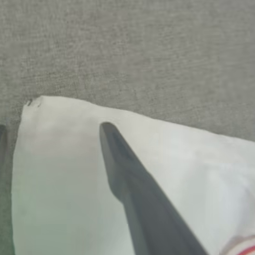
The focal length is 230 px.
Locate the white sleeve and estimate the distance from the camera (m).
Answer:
(67,216), 0.116 m

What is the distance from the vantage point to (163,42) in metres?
0.148

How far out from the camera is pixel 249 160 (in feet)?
0.537

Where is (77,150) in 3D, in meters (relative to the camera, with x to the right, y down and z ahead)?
(-0.025, 0.012, 0.119)

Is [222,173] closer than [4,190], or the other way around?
[4,190]

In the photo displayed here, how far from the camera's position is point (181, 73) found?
0.150 m

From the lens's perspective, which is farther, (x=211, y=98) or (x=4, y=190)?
(x=211, y=98)

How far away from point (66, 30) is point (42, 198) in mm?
91

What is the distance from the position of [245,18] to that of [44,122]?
15.4 centimetres

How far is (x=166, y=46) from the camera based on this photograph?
0.148m

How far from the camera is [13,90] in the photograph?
0.109 m

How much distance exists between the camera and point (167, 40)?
5.87 inches

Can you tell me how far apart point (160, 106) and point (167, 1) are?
69 mm

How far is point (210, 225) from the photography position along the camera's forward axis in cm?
14.9

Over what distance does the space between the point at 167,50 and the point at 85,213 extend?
0.343 ft

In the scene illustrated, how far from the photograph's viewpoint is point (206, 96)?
15.6cm

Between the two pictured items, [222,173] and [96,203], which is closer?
[96,203]

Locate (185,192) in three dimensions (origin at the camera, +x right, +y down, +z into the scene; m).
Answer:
(0.031, 0.036, 0.145)
